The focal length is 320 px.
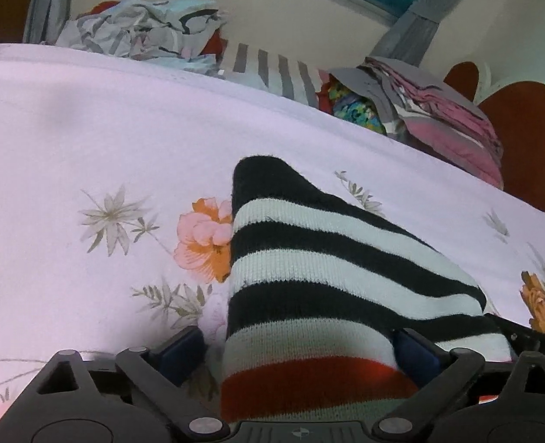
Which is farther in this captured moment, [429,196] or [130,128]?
[429,196]

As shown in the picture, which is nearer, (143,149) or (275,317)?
(275,317)

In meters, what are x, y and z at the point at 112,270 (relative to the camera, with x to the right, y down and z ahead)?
(-0.079, 0.022, 0.144)

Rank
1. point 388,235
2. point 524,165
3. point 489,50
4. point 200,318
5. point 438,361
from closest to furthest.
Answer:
point 438,361, point 200,318, point 388,235, point 524,165, point 489,50

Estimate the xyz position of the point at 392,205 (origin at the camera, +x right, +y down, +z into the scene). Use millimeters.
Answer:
(105, -15, 270)

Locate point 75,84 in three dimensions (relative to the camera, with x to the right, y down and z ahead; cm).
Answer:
(-18.3, -13.0, 23.8)

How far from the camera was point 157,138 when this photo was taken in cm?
21.9

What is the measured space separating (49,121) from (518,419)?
0.969ft

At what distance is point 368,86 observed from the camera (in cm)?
98.3

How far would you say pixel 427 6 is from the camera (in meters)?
1.221

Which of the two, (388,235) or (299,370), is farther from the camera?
(388,235)

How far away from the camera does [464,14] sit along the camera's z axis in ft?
4.138

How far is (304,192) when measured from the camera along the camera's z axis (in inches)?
6.68

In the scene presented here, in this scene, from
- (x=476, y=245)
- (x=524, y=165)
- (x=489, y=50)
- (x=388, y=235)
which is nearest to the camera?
(x=388, y=235)

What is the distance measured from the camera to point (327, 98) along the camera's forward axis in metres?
1.184

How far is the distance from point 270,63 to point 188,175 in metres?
1.292

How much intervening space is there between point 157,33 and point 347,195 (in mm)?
1043

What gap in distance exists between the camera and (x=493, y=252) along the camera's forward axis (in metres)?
0.290

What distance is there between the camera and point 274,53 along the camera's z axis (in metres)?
1.471

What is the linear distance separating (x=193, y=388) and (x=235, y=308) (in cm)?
4.2

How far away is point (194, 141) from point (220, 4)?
4.815 ft

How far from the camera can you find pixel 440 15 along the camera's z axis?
1259 mm

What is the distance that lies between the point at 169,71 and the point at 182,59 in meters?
0.756
